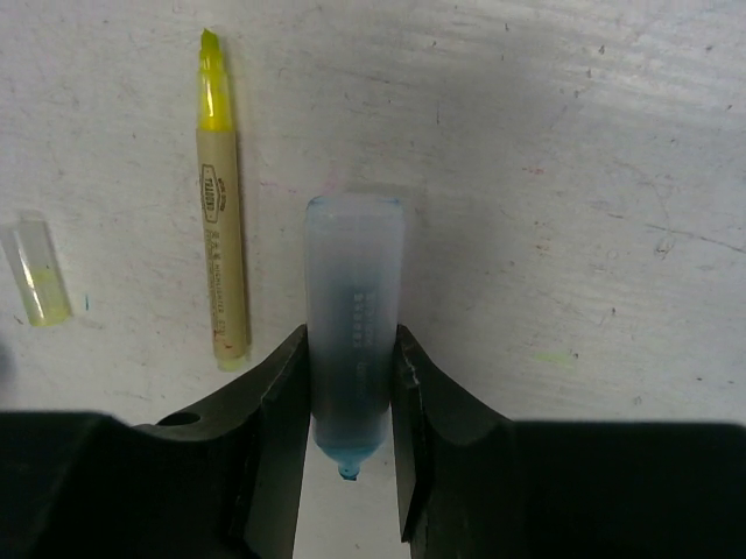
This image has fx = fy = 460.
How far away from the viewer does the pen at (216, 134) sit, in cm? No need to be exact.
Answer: approx. 13 cm
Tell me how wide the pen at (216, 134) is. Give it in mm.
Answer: approx. 11 mm
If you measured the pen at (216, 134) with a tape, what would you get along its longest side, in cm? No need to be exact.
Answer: approx. 11 cm
